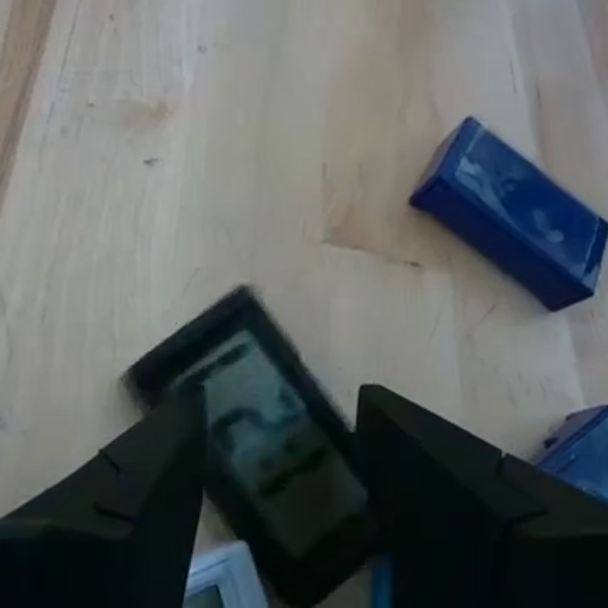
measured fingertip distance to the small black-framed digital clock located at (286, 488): 1.0 in
